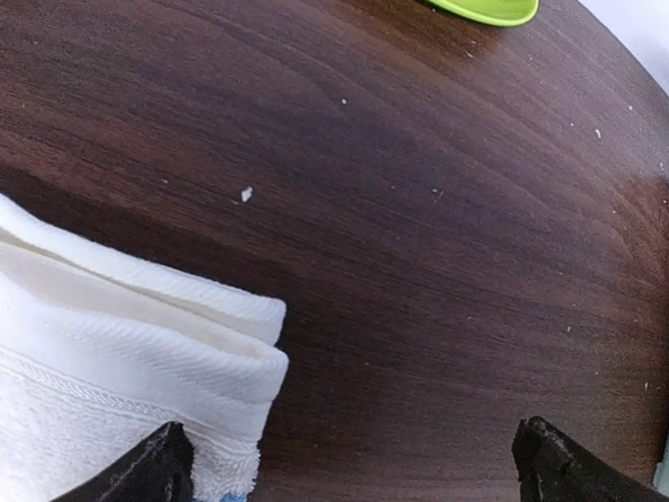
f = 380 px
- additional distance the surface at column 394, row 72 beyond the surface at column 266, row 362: 5.2 cm
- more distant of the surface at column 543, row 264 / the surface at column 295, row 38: The surface at column 543, row 264
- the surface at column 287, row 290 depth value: 12.1 cm
